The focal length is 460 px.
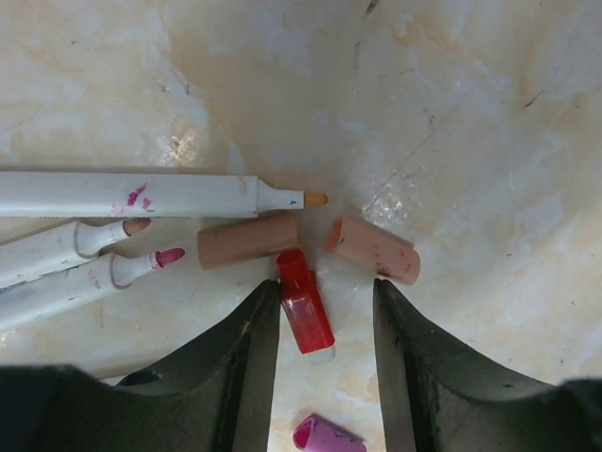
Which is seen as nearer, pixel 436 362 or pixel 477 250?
pixel 436 362

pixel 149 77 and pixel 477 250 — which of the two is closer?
pixel 149 77

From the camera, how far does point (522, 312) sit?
0.17 m

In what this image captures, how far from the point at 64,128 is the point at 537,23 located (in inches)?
5.29

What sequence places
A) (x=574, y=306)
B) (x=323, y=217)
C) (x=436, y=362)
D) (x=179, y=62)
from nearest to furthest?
1. (x=436, y=362)
2. (x=179, y=62)
3. (x=323, y=217)
4. (x=574, y=306)

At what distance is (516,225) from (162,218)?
115 mm

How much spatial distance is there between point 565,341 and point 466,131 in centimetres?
10.1

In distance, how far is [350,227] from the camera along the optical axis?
0.14 m

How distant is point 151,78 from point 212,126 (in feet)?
0.07

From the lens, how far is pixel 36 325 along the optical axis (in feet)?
0.50

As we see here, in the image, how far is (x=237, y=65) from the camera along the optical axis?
0.12 m

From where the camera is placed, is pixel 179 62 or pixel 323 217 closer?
pixel 179 62

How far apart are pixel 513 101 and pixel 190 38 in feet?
0.31

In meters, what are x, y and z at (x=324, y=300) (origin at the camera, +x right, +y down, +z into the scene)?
(0.008, 0.026, 0.157)

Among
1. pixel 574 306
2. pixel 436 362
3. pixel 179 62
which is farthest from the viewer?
pixel 574 306

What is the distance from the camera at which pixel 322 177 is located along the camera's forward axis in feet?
0.45

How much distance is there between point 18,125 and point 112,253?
43 millimetres

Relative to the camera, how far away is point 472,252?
0.15 metres

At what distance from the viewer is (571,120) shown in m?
0.14

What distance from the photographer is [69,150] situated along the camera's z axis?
0.424 ft

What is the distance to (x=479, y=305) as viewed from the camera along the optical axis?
6.44 inches

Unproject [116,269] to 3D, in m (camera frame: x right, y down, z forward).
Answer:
(-0.055, 0.013, 0.137)

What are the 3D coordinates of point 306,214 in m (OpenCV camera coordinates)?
(0.002, -0.003, 0.142)
